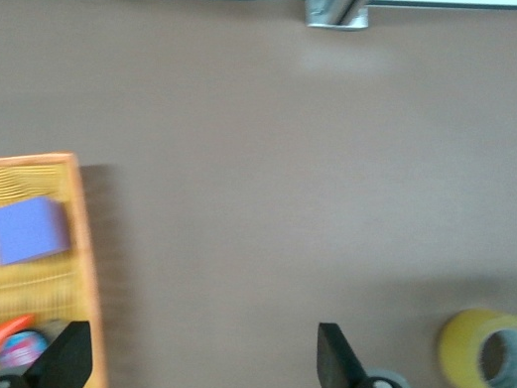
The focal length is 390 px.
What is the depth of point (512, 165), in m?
0.529
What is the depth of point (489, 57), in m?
0.548
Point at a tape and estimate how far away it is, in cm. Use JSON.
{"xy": [475, 331], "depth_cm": 45.5}
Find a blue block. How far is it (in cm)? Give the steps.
Location: (30, 229)
Edges: (22, 202), (35, 258)
Size in the image = √((35 − 22)² + (258 − 202)²) = 57 px
Real size ≈ 6.2 cm
Distance = focal length × real size / size in the image = 390 × 6.2 / 57 = 42.4 cm
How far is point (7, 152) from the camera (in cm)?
48.1
